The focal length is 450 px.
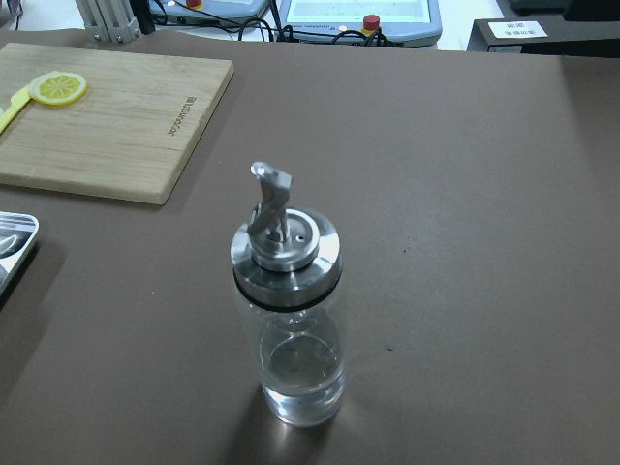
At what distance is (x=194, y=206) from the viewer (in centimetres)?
43.9

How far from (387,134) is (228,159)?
0.18m

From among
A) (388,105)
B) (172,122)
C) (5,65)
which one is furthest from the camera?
(5,65)

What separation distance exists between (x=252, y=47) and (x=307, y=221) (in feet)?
1.60

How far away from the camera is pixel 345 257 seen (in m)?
0.40

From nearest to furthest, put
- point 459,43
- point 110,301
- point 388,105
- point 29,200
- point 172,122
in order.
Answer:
point 110,301, point 29,200, point 172,122, point 388,105, point 459,43

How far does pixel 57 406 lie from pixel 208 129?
0.32 metres

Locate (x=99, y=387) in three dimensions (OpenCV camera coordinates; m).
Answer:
(-0.156, 0.116, 0.329)

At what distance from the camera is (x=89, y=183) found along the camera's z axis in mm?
443

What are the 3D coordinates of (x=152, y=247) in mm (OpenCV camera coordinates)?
(-145, 15, 410)

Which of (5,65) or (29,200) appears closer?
(29,200)

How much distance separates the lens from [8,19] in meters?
0.93

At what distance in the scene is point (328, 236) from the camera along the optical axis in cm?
20.7

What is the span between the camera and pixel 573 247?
39.7 cm

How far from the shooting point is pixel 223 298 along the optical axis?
374 mm

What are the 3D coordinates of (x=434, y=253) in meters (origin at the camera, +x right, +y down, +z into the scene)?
(0.109, 0.020, 0.397)

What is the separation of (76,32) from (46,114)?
0.688ft

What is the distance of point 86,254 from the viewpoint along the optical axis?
0.41m

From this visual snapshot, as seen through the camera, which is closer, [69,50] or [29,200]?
[29,200]

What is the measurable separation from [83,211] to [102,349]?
15.6 centimetres

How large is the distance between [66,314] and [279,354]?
0.23 meters

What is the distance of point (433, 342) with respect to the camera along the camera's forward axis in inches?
13.56

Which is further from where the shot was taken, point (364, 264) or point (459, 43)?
point (459, 43)
